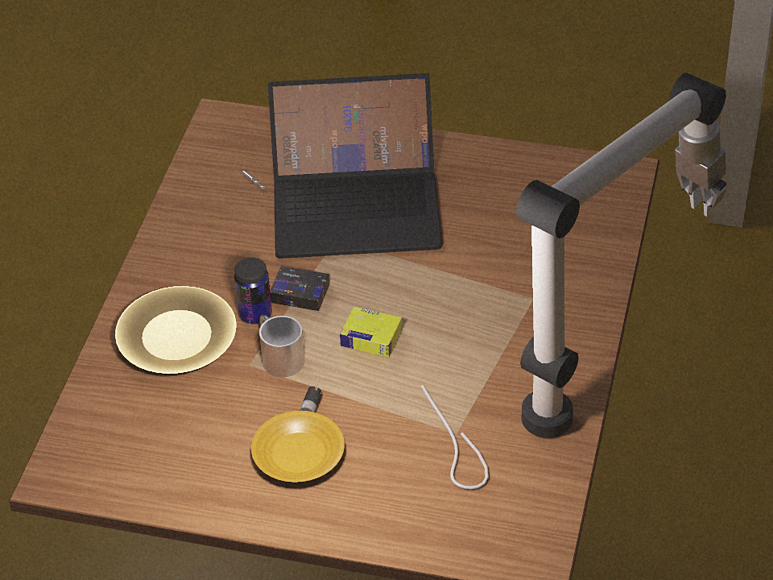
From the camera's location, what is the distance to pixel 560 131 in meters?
5.244

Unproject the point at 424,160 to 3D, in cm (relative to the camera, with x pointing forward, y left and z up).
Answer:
(371.6, -7.3, 24.8)

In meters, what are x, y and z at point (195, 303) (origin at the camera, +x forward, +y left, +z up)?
(3.492, 0.345, -0.024)

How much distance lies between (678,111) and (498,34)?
2.459 metres

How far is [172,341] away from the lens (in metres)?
3.435

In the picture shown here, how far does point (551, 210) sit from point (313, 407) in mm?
640

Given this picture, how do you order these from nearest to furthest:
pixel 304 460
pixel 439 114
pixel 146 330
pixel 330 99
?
1. pixel 304 460
2. pixel 146 330
3. pixel 330 99
4. pixel 439 114

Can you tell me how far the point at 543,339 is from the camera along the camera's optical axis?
10.189 feet

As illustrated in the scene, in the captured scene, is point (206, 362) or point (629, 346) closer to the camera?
point (206, 362)

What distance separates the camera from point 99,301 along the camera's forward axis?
483.7 cm

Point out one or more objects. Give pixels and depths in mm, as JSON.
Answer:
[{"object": "mug", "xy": [281, 345], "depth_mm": 3317}, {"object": "plate", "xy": [175, 329], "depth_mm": 3454}]

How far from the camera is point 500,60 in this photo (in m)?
5.469

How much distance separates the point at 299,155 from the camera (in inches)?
146.00

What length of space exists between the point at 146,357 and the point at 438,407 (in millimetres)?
524

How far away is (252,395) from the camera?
131.60 inches

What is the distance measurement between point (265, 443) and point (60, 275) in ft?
5.880

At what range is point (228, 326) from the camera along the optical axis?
11.288ft

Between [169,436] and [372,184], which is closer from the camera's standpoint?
[169,436]
